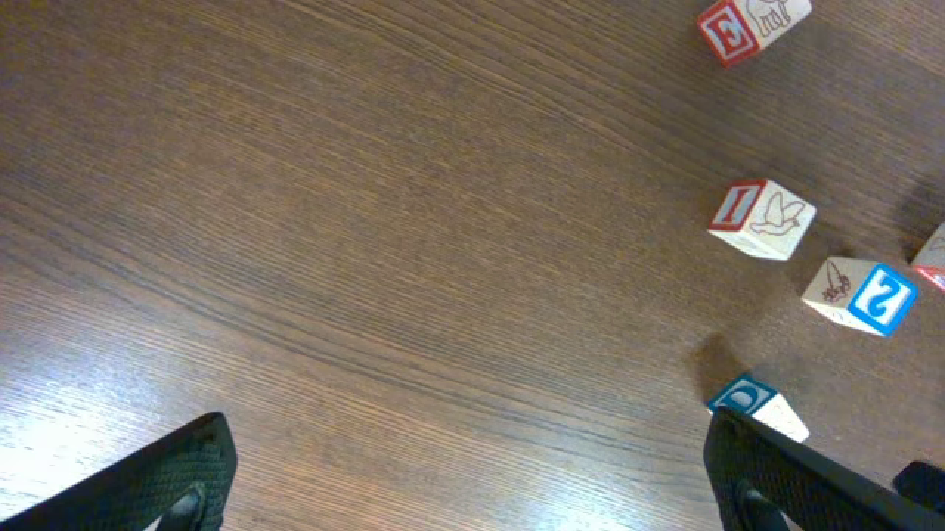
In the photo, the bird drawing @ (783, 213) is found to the right of the gripper.
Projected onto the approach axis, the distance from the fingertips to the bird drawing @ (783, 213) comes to 15.1 cm.
